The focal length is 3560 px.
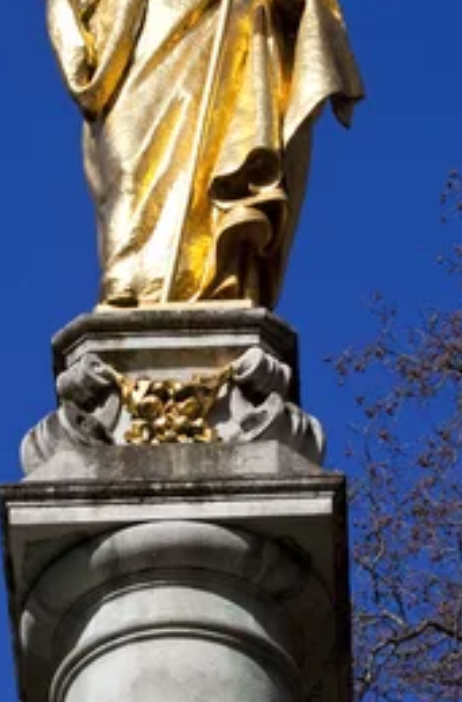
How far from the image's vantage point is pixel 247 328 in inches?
446

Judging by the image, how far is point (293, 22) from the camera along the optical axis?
12.8m

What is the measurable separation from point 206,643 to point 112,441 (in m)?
0.89

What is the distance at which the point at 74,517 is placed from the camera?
1068 centimetres

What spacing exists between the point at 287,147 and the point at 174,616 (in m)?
2.40

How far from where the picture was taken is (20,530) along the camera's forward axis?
1070 centimetres

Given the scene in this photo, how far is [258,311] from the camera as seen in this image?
447 inches

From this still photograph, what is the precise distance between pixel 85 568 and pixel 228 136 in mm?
2097

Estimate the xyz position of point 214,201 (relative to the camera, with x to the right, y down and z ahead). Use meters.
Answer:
(-0.05, -0.51, 12.01)

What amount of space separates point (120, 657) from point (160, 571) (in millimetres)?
308

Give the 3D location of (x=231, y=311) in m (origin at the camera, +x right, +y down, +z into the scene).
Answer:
(0.00, -0.13, 11.38)

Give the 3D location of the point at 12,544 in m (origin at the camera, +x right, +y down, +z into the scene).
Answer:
(-0.66, 0.58, 10.75)

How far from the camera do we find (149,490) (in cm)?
1072

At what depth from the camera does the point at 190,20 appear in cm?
1268

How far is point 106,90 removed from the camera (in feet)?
41.0

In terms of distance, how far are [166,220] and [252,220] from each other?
0.98 ft

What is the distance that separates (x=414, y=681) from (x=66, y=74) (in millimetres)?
4847

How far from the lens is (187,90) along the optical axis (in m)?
12.4
